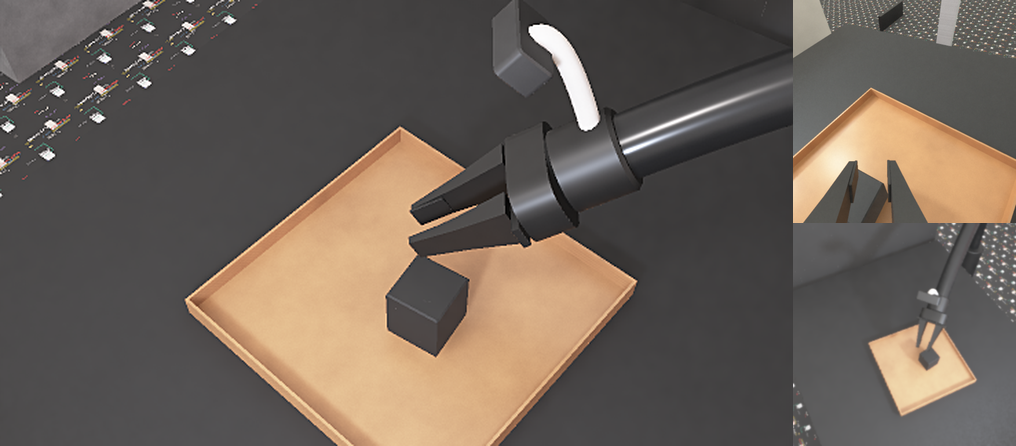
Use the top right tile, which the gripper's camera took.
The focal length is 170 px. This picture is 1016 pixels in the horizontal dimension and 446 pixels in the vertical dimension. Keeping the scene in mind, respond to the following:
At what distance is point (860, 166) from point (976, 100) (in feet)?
0.740

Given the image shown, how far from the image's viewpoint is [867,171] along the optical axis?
229mm

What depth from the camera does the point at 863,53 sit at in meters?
0.423

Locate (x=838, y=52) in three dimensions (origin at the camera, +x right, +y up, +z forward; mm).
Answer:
(-178, 161, 435)

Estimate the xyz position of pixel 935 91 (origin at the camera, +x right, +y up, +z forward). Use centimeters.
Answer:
(5.7, 3.8, 32.8)

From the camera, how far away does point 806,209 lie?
0.653 feet

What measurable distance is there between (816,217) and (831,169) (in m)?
0.161

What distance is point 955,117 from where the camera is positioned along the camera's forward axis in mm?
289

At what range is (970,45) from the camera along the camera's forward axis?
6.840 ft

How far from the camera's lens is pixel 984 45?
2070 mm

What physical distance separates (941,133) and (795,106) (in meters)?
0.281

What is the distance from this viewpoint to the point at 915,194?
0.212 metres

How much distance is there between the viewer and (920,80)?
0.350 meters

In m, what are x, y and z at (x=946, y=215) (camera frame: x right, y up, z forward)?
(0.046, -0.118, 0.198)

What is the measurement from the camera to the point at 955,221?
0.640 ft
